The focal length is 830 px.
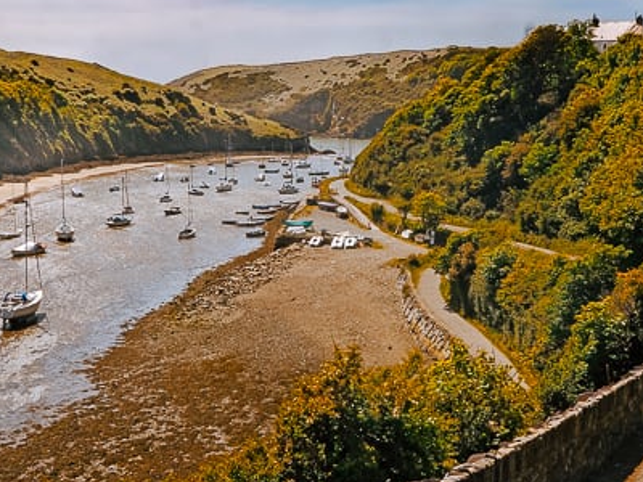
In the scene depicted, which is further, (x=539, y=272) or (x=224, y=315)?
(x=224, y=315)

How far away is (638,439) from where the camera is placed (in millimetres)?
14787

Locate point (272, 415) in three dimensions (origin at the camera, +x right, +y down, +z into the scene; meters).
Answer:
(-1.81, 6.52, 31.02)

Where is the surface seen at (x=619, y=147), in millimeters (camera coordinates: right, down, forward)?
(16577, -5222, 45244)

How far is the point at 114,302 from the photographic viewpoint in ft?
164

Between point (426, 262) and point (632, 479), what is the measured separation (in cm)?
4093

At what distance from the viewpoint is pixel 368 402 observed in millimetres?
12438

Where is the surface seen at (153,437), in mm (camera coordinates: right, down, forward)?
(-5776, 6798, 28844)

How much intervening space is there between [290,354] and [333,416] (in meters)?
27.4

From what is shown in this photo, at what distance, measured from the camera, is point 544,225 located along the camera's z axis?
47.4 metres

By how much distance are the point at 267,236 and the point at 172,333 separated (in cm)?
3604

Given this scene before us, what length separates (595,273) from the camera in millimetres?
29532

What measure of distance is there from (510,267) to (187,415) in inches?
645

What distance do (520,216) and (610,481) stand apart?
1522 inches

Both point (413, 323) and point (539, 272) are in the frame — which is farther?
point (413, 323)

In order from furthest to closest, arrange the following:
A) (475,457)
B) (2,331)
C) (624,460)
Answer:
(2,331) > (624,460) > (475,457)

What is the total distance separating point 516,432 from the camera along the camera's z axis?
14.9 meters

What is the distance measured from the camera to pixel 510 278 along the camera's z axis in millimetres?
36764

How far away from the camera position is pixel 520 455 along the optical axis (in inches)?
436

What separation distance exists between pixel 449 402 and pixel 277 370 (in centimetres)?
2242

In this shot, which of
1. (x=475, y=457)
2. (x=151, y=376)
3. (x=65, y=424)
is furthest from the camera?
(x=151, y=376)

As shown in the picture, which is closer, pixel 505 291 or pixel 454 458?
pixel 454 458

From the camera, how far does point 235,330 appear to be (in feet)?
143
